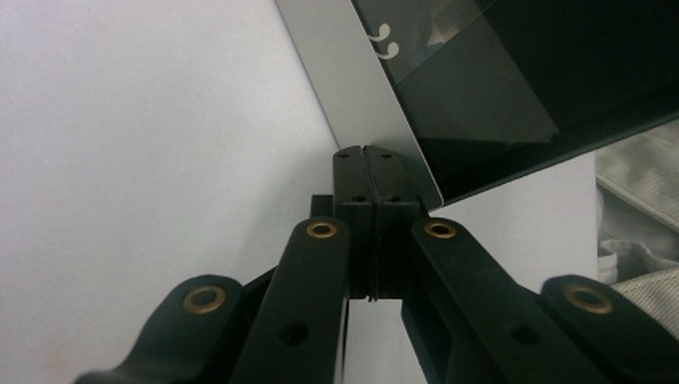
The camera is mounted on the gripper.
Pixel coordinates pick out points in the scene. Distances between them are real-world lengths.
| Euclidean distance the point at 492,341 to the point at 60,162 | 4.1 inches |
| the point at 39,309 depth from viewpoint | 3.1 inches |
| further back: the point at 492,341 or the point at 558,271 | the point at 558,271 |
| camera-to-point at 473,263 distance | 2.4 inches |
| the point at 37,213 depth estimate | 3.3 inches |
